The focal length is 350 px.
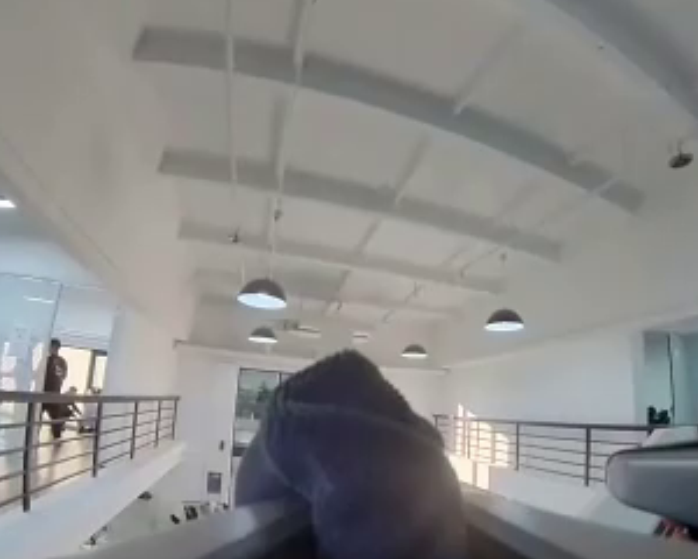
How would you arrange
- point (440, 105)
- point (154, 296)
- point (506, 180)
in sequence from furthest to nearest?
point (154, 296), point (506, 180), point (440, 105)

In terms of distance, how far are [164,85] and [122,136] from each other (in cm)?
46.3

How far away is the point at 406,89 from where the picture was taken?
89.73 inches

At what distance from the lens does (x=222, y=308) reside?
573.1 centimetres

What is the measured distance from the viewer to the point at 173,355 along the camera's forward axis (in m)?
5.088

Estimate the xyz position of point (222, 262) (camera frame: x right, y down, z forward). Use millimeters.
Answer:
(-1733, -259, 4768)

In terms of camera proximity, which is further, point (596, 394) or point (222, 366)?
point (222, 366)

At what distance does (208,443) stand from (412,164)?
5.036 metres

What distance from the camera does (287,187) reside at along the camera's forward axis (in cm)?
320.6

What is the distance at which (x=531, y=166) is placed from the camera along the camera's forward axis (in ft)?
8.235

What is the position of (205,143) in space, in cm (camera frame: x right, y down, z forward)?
(-122.9, -118.1, 292.0)

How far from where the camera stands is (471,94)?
6.903 ft

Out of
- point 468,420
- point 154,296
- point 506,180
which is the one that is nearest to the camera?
point 506,180

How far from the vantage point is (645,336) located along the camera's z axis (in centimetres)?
305.0

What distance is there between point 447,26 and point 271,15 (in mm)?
996

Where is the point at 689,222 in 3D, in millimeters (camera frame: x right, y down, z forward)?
(3000, -631, 2324)

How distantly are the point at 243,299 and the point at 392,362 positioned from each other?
3894 millimetres

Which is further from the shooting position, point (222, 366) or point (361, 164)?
point (222, 366)

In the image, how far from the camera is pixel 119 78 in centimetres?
198.4

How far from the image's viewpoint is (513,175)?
2.885 m

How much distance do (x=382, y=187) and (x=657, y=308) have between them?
9.385ft

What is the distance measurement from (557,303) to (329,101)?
10.913 feet

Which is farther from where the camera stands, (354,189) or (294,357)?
(294,357)
